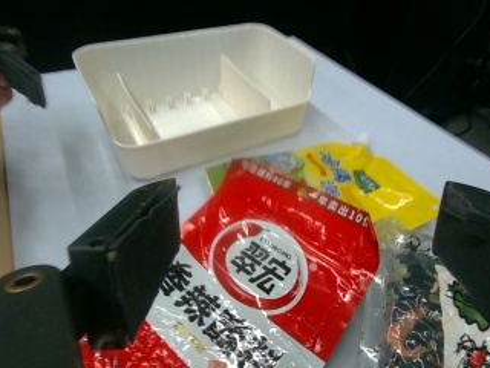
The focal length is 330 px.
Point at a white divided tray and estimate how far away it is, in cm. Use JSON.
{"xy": [201, 92], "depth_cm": 45.3}
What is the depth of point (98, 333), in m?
0.066
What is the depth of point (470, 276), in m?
0.081
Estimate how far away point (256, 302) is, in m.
0.243
